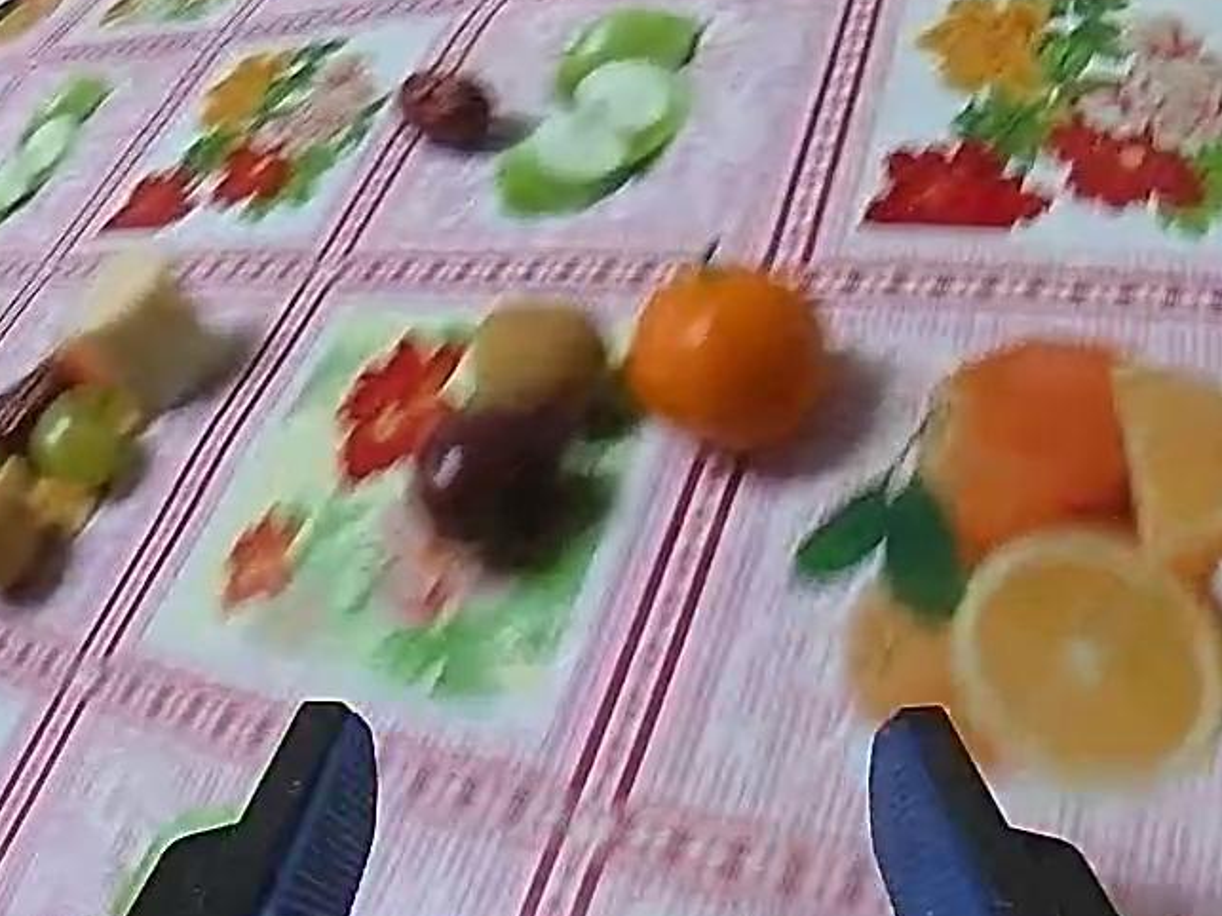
Reading the picture as a north-up map, is the orange round fruit located at <728, 350> further south than the small dark red round fruit located at <443, 101>?
yes

Starting at the orange round fruit located at <728, 350> and applying the offset to the small dark red round fruit located at <443, 101> twice, on which side of the small dark red round fruit located at <443, 101> do you land, right or left?
left

Suppose a tracker confused the two and placed the small dark red round fruit located at <443, 101> at the orange round fruit located at <728, 350>'s location. In the image, is its error toward the left or right?
right

